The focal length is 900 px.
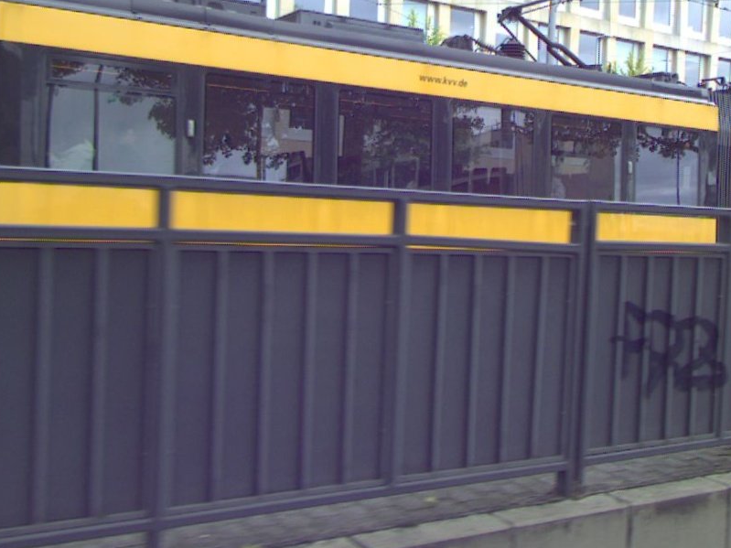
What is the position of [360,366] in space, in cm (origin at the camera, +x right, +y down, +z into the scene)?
(-2, 25, 258)

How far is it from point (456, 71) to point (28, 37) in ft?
18.1

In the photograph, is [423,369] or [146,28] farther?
[146,28]

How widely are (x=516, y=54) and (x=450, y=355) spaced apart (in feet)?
35.9

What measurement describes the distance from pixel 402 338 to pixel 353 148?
11714mm

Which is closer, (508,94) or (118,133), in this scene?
(118,133)

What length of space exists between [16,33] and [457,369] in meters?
8.13

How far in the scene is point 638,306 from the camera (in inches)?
123

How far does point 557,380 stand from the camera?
2.99m

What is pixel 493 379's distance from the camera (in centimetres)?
282

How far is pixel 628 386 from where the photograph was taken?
3.19 metres

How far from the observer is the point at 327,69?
11.2 meters

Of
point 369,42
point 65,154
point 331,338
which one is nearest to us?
point 331,338

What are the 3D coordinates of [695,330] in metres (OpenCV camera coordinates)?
(1.22, 0.20, 3.30)

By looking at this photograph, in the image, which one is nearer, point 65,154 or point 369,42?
point 65,154

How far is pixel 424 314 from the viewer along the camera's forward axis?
2688 mm

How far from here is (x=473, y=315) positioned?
109 inches

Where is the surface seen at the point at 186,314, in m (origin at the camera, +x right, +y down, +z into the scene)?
(-0.46, 0.10, 2.30)

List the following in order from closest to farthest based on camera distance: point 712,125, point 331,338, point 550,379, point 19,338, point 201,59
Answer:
point 19,338 < point 331,338 < point 550,379 < point 201,59 < point 712,125

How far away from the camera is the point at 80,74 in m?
11.2

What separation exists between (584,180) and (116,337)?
1214 cm

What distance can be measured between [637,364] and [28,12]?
8222 mm

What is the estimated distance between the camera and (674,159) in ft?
57.8
